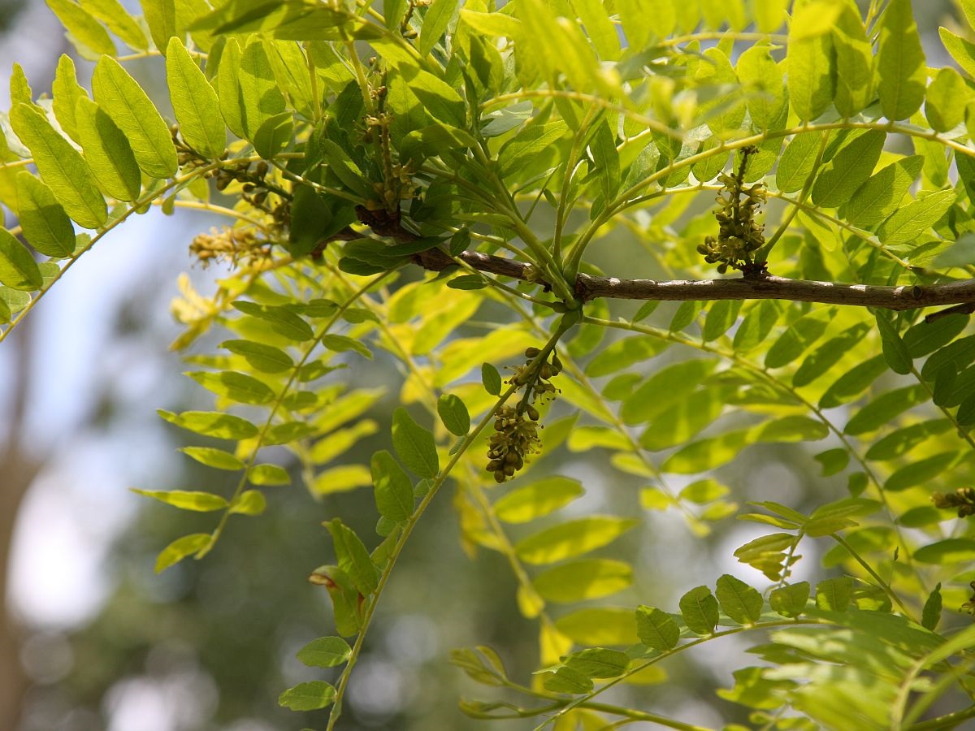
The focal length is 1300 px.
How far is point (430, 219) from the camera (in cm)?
26.6
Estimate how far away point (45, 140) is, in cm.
25.7
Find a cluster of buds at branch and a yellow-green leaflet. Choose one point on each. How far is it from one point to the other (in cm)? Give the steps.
Cluster of buds at branch: pixel (522, 416), depth ≈ 26.8 cm
Yellow-green leaflet: pixel (60, 166), depth ≈ 26.1 cm
Offset in the image plane ≈ 10.6 cm
Depth offset = 26.8 − 26.1 = 0.7 cm
Straight-line distance = √(offset in the image plane² + depth offset²) = √(10.6² + 0.7²) = 10.6 cm
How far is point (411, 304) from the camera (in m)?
0.368
